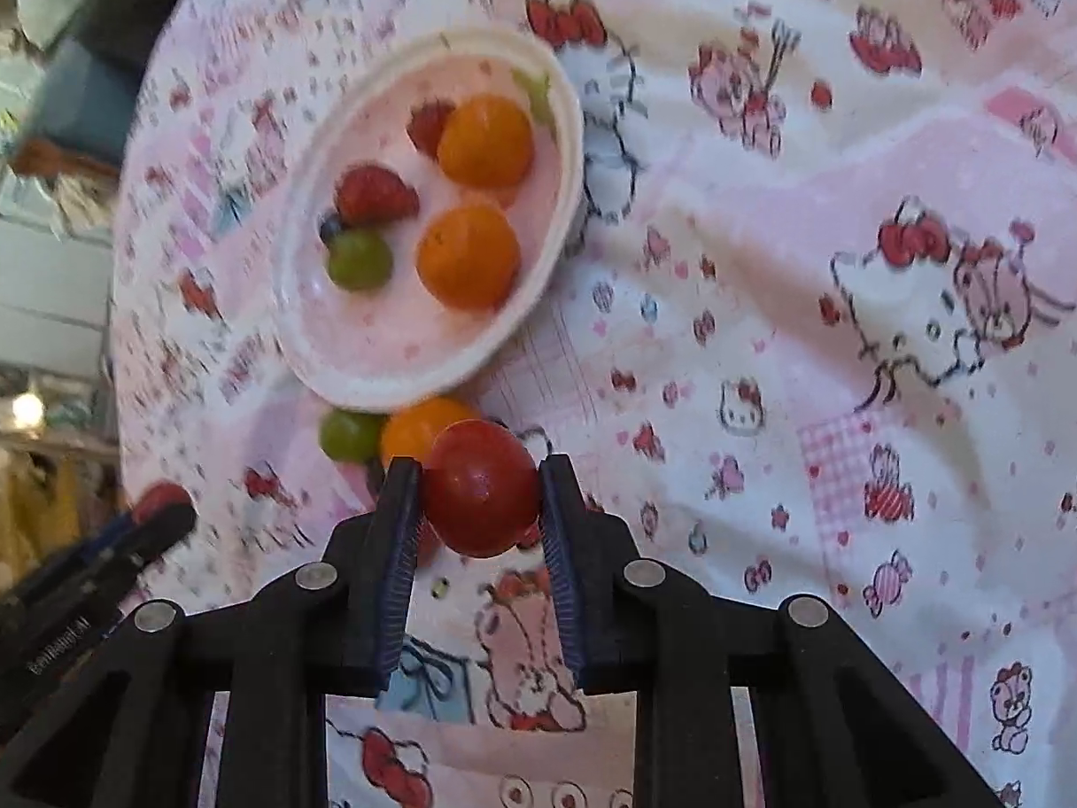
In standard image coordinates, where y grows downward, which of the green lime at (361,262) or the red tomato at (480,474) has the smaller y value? the green lime
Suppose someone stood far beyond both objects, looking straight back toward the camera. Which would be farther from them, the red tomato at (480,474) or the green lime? the red tomato
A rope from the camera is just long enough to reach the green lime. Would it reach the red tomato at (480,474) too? yes
